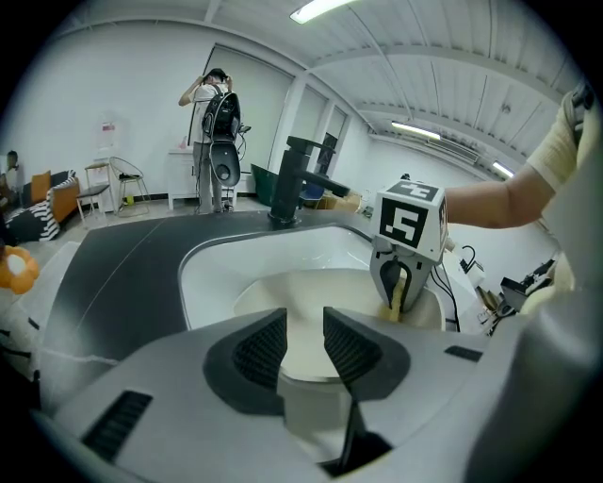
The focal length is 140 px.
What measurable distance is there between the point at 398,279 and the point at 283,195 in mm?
277

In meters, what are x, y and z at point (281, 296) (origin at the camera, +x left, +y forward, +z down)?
(0.049, 0.288, 0.122)

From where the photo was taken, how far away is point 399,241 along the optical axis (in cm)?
14.6

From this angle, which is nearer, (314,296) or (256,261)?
(256,261)

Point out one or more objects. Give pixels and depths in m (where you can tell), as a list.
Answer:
- person (202, 95)
- pan (311, 302): 0.317 m

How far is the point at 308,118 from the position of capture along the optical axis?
8.836 feet

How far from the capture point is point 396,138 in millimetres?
3360

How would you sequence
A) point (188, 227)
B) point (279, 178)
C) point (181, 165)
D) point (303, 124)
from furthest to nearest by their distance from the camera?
point (303, 124)
point (181, 165)
point (279, 178)
point (188, 227)

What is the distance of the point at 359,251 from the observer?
0.400m

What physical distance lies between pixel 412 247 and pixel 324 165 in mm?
4193

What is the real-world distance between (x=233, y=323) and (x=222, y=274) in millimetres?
161

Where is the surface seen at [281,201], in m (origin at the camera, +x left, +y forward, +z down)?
(0.050, 0.300, -0.082)

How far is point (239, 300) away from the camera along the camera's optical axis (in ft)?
0.628

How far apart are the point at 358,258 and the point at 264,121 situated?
10.151 ft

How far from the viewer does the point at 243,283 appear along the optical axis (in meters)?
0.246

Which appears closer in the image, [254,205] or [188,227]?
[188,227]

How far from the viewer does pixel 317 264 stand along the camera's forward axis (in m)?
0.392

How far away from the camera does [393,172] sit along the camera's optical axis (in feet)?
12.257
